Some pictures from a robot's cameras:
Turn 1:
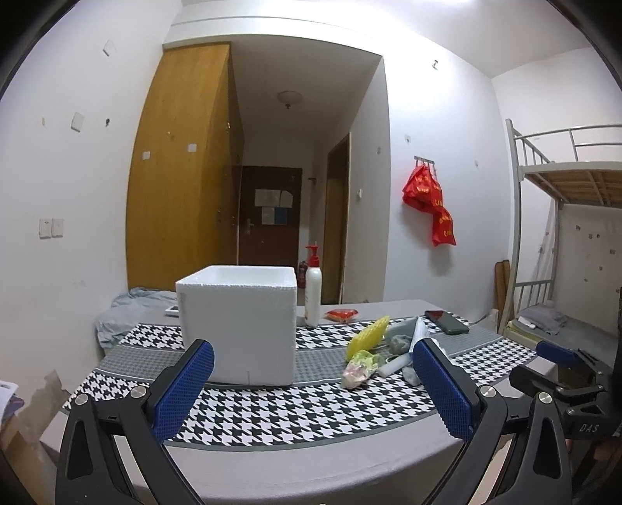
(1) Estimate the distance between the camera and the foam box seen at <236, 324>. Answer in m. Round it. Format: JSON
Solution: {"answer_m": 0.3}
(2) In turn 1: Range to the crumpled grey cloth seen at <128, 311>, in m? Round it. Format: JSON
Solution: {"answer_m": 1.1}
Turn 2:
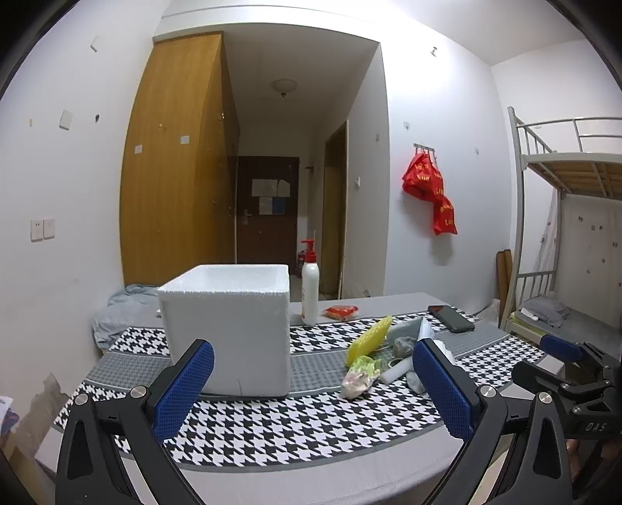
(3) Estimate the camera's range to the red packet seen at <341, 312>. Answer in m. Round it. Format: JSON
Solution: {"answer_m": 0.6}
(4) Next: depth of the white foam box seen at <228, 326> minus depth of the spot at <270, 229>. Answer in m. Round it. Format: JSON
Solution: {"answer_m": -3.7}
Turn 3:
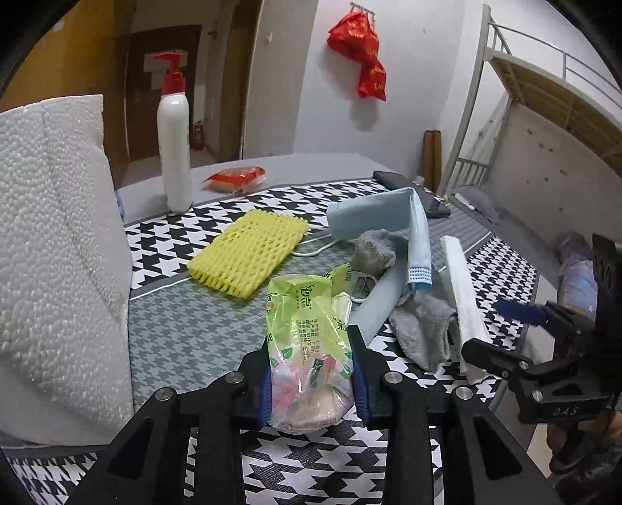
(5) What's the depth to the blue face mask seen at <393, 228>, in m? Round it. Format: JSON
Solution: {"answer_m": 0.2}
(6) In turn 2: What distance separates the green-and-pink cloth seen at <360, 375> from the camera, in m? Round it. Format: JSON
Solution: {"answer_m": 0.3}
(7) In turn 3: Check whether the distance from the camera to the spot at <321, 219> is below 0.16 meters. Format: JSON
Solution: {"answer": false}
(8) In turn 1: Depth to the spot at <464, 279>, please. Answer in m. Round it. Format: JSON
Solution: {"answer_m": 1.8}
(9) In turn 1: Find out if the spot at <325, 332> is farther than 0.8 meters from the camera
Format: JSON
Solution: {"answer": false}
